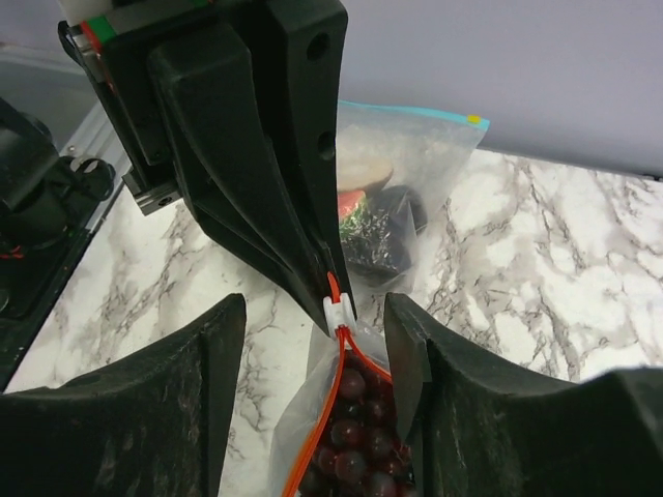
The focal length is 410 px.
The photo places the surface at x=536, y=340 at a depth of 41.0 cm.
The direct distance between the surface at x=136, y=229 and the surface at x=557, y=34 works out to 51.3 cm.
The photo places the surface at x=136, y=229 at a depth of 44.6 cm.
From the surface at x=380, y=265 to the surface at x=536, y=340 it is 18.9 cm.
